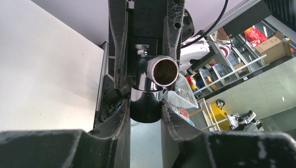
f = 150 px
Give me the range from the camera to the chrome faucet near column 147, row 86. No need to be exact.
It's roughly 119 mm from the lens.
